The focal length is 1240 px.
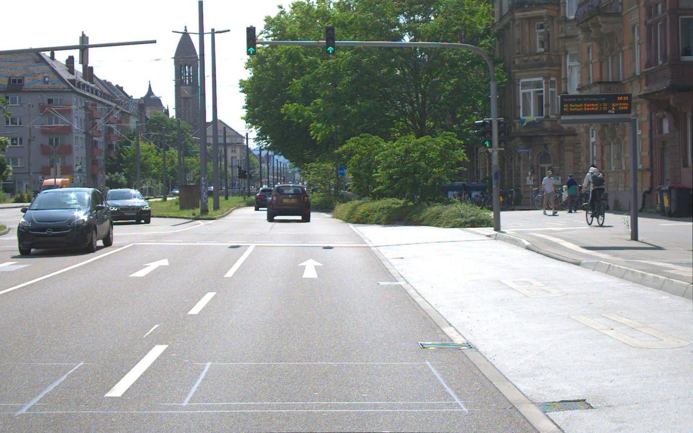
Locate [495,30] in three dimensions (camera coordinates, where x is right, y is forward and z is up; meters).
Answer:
(9.58, 78.30, 11.44)

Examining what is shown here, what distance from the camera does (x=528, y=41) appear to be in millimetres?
73572

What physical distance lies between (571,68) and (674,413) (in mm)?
66304

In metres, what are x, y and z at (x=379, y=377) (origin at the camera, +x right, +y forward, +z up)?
(0.28, 10.07, -1.34)

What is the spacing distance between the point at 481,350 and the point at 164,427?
4385 mm

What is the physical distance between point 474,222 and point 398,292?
68.9 feet

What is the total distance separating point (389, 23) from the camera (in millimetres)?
75072

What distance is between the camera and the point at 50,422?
314 inches

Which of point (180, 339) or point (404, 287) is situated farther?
point (404, 287)

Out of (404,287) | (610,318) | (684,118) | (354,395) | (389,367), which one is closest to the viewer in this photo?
(354,395)

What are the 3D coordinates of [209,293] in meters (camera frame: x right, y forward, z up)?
(-1.94, 17.84, -1.17)

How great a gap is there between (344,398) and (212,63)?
160 feet

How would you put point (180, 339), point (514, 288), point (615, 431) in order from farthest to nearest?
point (514, 288) → point (180, 339) → point (615, 431)

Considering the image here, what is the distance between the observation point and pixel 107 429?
7.83 m

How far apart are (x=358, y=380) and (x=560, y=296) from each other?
6.91 m

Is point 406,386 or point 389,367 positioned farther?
point 389,367

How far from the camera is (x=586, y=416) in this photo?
823cm

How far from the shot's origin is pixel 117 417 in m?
8.16

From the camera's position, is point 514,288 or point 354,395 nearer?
point 354,395

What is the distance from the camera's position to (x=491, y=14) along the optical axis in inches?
3139

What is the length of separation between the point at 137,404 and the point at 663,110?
3680 cm

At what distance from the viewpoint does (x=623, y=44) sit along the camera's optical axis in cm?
5289

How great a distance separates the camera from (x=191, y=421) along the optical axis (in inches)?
321
